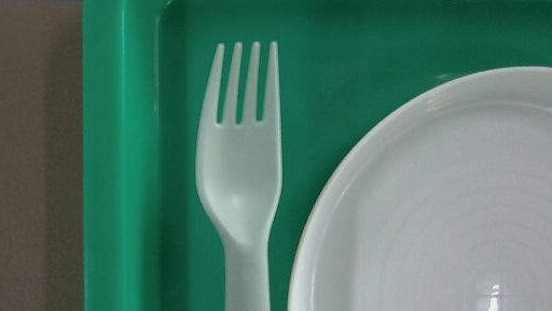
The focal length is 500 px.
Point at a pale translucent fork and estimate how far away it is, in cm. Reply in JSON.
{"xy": [238, 154], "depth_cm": 18.0}
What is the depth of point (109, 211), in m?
0.170
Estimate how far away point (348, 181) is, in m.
0.197
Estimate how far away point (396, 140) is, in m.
0.198
